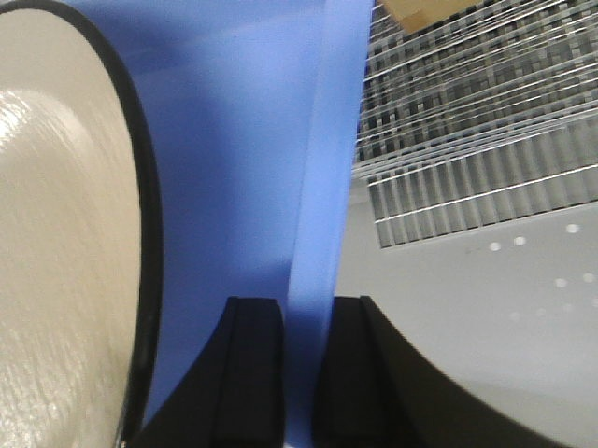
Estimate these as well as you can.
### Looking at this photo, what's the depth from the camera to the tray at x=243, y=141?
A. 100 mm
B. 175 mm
B

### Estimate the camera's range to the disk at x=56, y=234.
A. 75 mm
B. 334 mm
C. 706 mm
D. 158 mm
D

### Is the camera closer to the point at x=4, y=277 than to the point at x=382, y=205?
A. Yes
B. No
A

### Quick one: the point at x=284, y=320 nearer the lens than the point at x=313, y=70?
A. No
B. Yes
B

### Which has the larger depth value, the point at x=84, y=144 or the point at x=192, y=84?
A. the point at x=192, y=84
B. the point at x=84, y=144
A

